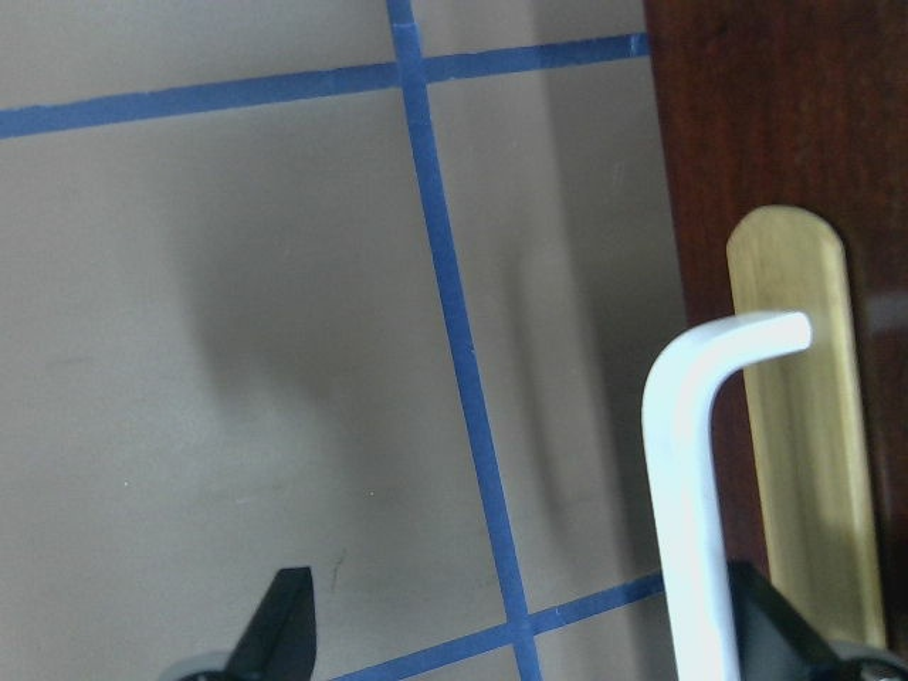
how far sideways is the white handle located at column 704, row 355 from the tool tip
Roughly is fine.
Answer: Best guess: 4 cm right.
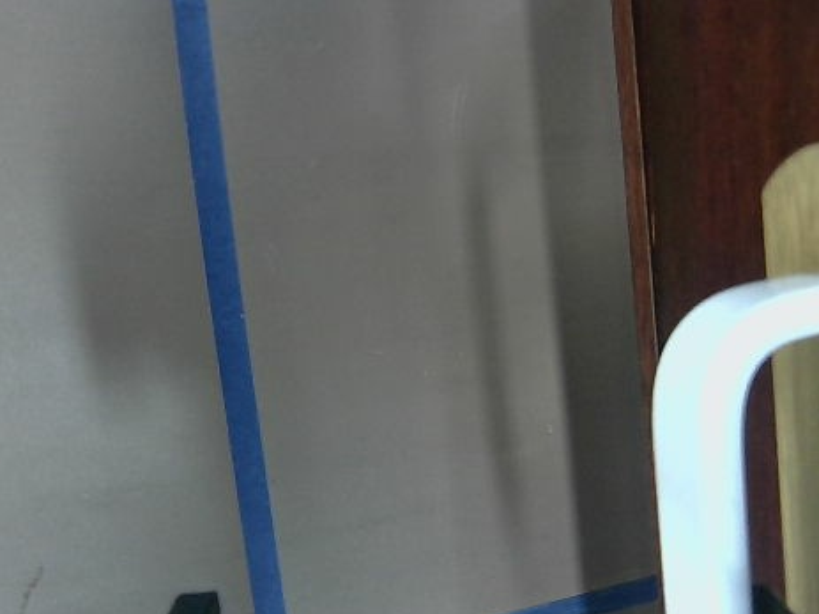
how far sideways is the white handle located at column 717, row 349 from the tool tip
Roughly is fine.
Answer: Best guess: 4 cm right.
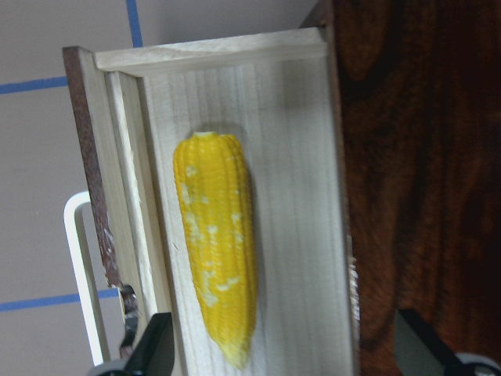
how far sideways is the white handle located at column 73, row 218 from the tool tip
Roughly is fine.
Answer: Best guess: 13 cm left.
